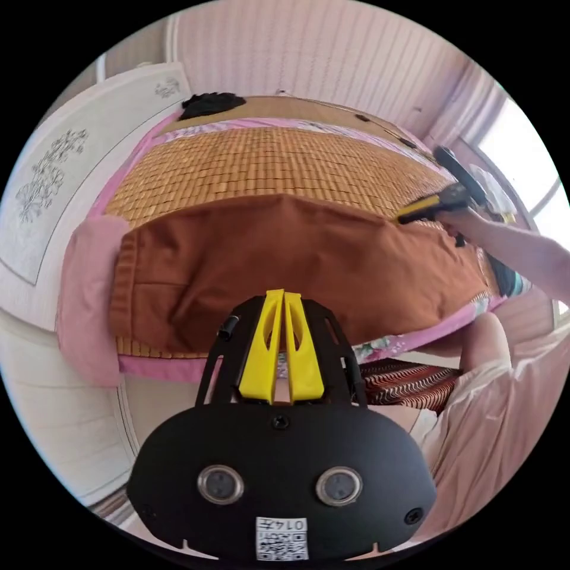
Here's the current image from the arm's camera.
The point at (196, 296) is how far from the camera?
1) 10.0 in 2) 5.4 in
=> 1
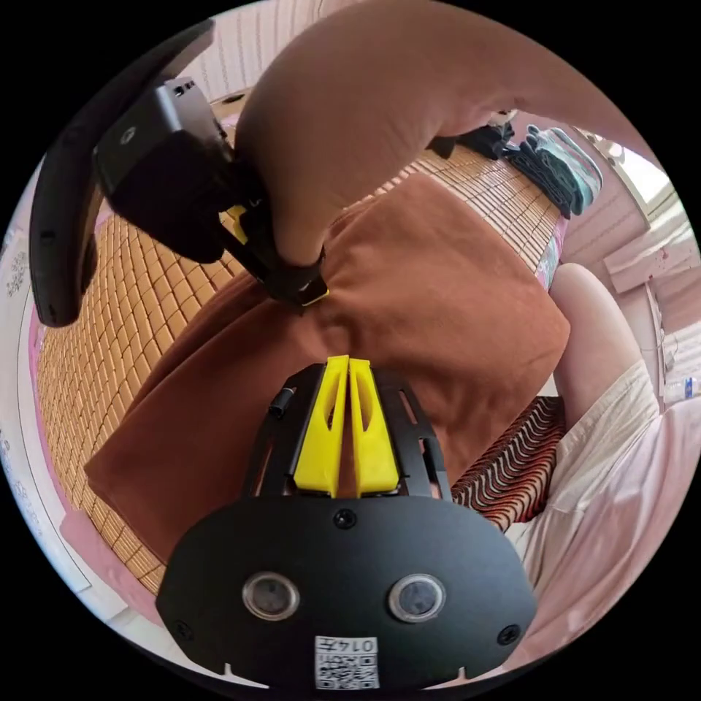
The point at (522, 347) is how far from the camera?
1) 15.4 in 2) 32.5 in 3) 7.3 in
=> 3
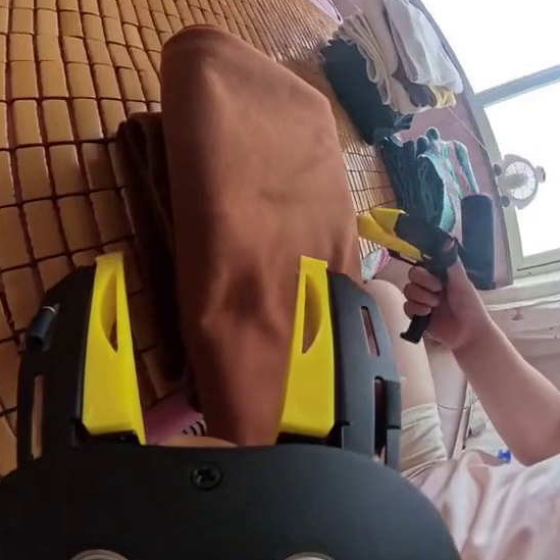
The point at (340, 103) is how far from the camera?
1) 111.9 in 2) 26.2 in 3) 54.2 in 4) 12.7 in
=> 2
